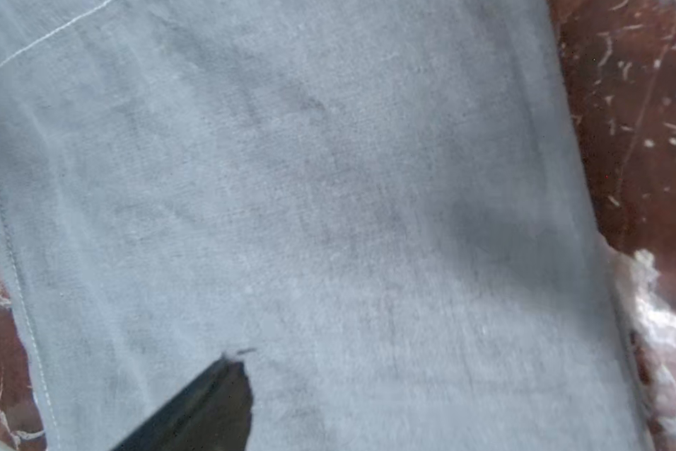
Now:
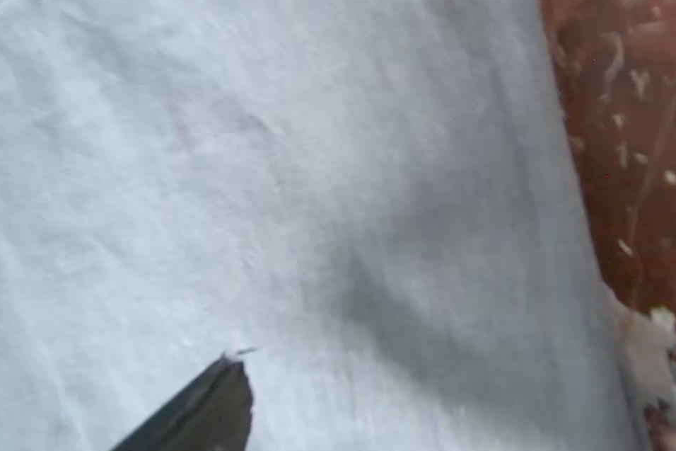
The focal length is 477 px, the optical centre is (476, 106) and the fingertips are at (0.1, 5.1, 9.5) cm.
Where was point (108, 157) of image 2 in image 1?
[183, 135]
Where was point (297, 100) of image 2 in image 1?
[352, 85]
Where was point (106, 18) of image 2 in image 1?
[190, 19]
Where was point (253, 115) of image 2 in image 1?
[314, 97]
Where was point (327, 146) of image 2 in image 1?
[376, 122]
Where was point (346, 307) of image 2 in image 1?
[388, 254]
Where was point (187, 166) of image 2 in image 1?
[255, 140]
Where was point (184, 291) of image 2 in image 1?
[248, 246]
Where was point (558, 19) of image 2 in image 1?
[562, 21]
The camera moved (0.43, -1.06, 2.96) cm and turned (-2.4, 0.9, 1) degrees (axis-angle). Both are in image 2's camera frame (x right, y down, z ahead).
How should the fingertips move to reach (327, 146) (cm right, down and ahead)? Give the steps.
Same point in image 1: (376, 122)
Lens distortion: small
With the camera's turn undone = (376, 122) rotated by (2.4, -0.9, -1) degrees = (368, 104)
Parallax in y = 104 - 146 = -42 px
Pixels from centre = 104 - 106 = -2 px
Depth = (focal length · move down - pixels from centre · move ahead) / parallax = (477 · (-1.06) - (-2) · 2.96) / (-42) = (-505.62 - (-5.92)) / (-42) = -499.7 / (-42) = 11.9 cm
Right of the camera = (x - centre x) · depth / focal length = (327 - 476) · 11.9 / 477 = -3.7 cm
Down from the camera = (y - centre y) · depth / focal length = (146 - 106) · 11.9 / 477 = 1.0 cm
Offset = (right, down, depth) - fingertips = (-3.7, 1.0, 11.9) - (0.1, 5.1, 9.5) = (-3.8, -4.1, 2.4) cm
If I closed now, would that point be between the fingertips? no
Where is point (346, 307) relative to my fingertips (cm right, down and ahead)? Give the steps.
Same point in image 1: (388, 254)
Lens distortion: small
With the camera's turn undone = (388, 254) rotated by (2.4, -0.9, -1) degrees = (384, 234)
Parallax in y = 234 - 307 = -73 px
Pixels from centre = 234 - 106 = 128 px
Depth = (focal length · move down - pixels from centre · move ahead) / parallax = (477 · (-1.06) - 128 · 2.96) / (-73) = (-505.62 - 378.88) / (-73) = -884.5 / (-73) = 12.1 cm
Right of the camera ≈ -3.3 cm
Down from the camera ≈ 4.7 cm
Offset = (right, down, depth) - fingertips = (-3.3, 4.7, 12.1) - (0.1, 5.1, 9.5) = (-3.4, -0.4, 2.6) cm
If I closed now, would that point be between the fingertips? no
